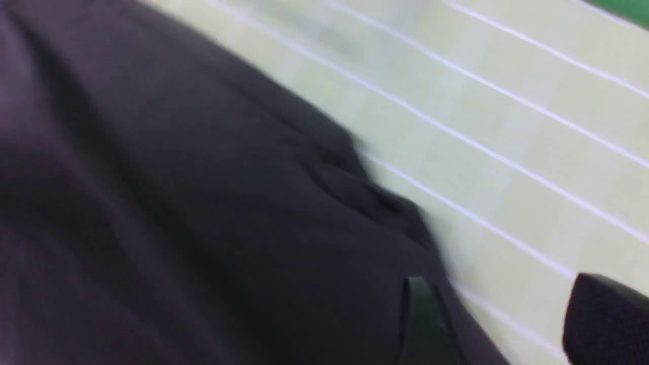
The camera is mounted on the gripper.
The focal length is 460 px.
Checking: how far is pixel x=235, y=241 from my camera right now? 260 millimetres.
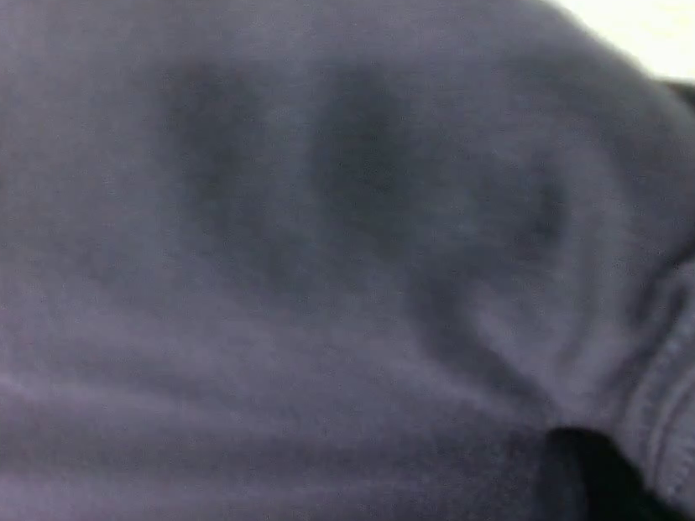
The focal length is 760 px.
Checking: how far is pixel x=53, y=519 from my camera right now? 147 millimetres.
